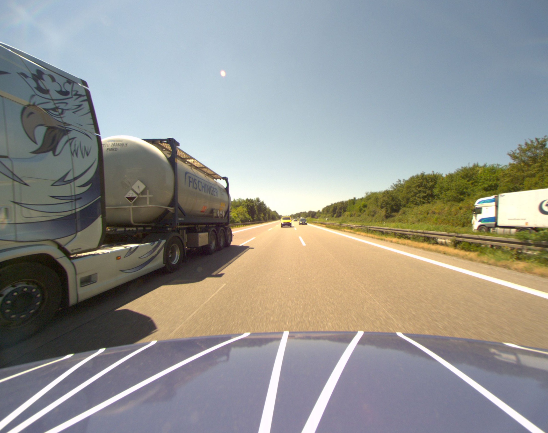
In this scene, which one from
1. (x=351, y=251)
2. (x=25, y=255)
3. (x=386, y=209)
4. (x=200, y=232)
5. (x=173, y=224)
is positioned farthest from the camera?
(x=386, y=209)

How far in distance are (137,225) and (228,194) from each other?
6616mm

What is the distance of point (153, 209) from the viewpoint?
248 inches

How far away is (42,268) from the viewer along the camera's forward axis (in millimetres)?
3725

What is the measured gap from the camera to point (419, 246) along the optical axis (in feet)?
35.6

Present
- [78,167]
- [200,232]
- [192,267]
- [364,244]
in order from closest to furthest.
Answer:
[78,167] → [192,267] → [200,232] → [364,244]

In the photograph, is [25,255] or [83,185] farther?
[83,185]

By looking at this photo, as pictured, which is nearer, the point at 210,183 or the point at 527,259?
the point at 527,259

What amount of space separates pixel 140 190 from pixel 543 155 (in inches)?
2088

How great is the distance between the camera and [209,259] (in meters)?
9.44

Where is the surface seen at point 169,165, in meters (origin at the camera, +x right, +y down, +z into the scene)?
(-3.14, -1.53, 6.96)

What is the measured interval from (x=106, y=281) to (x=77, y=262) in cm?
64

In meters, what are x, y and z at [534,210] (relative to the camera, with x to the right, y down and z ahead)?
(20.14, -0.43, 15.79)

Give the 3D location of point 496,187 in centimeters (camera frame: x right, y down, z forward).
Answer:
(4118, -532, 3837)

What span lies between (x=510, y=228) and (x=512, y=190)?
826 inches

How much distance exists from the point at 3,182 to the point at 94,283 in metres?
2.03

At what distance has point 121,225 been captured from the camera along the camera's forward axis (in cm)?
632

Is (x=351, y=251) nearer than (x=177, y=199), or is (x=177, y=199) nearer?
(x=177, y=199)

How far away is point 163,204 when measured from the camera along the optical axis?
6424 mm

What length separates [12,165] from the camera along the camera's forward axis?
9.96ft

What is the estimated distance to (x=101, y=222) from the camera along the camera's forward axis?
426 cm

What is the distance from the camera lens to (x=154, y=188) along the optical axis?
6254 mm

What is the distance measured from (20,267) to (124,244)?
3366 millimetres
